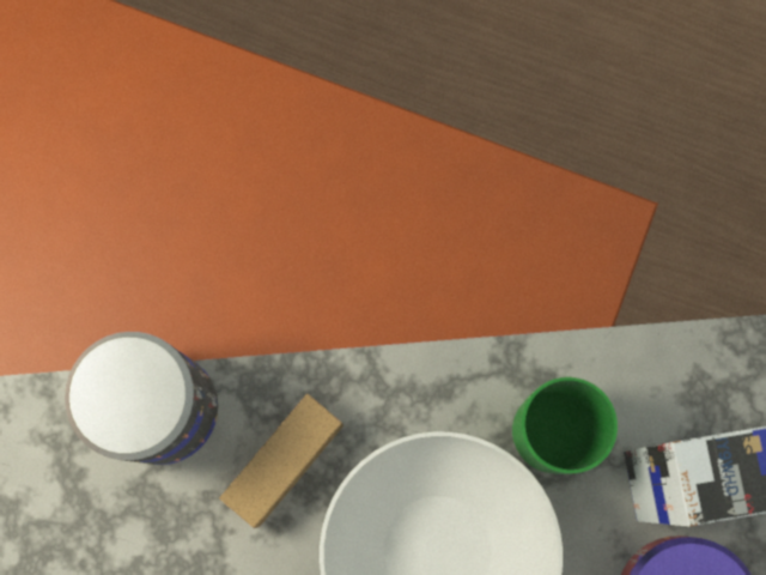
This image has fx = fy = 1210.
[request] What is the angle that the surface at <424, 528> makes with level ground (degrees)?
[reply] 0
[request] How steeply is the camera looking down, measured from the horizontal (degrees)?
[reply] 80
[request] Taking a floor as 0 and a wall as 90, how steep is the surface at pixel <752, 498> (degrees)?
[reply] 0
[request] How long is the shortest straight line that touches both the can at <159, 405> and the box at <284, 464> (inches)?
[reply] 1.3
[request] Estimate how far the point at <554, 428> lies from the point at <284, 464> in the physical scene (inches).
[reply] 7.0
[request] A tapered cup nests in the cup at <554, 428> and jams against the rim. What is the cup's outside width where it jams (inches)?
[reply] 2.1
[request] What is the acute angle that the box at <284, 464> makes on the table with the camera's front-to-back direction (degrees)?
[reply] 42
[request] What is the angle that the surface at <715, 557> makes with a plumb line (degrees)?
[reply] 89
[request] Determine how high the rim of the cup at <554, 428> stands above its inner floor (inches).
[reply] 2.7
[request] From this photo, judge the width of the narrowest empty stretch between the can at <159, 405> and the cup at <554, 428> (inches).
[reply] 7.6
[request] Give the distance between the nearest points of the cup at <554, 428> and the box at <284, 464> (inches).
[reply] 4.3
